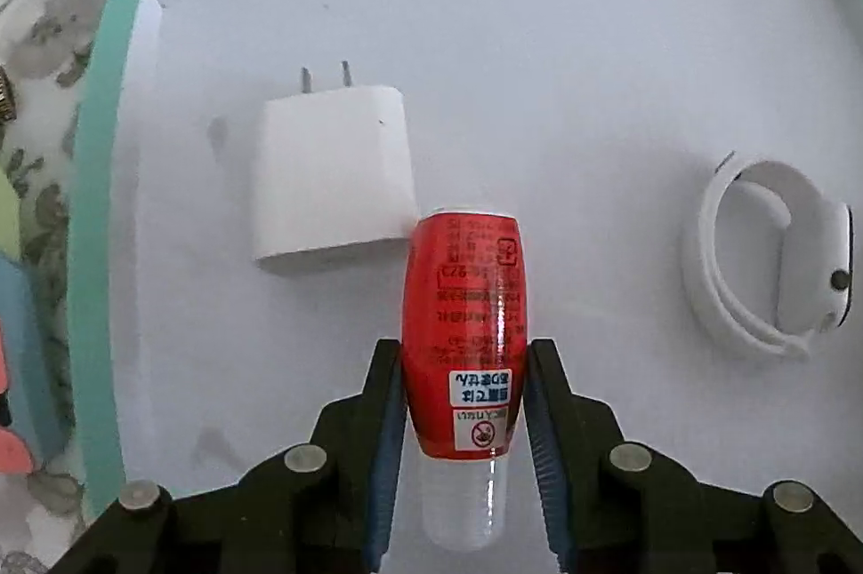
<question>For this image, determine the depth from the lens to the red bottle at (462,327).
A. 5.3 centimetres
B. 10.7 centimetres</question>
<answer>B.</answer>
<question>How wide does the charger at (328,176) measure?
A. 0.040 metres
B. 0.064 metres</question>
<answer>A.</answer>
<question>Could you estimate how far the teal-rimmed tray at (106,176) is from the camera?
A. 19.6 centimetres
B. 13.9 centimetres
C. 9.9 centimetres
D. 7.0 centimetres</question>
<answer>B.</answer>
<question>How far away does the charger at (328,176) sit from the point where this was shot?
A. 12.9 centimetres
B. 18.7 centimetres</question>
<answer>A.</answer>
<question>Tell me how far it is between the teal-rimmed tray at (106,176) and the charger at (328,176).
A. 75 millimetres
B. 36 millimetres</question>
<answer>A.</answer>
